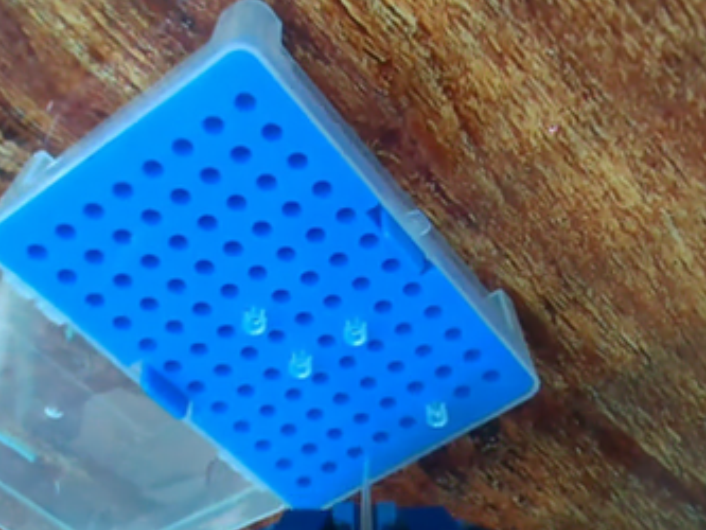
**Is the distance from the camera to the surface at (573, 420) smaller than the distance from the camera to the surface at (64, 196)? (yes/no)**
no

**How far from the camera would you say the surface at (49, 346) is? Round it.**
0.28 m

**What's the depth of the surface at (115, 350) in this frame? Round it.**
0.24 m

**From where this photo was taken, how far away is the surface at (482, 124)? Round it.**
0.25 m

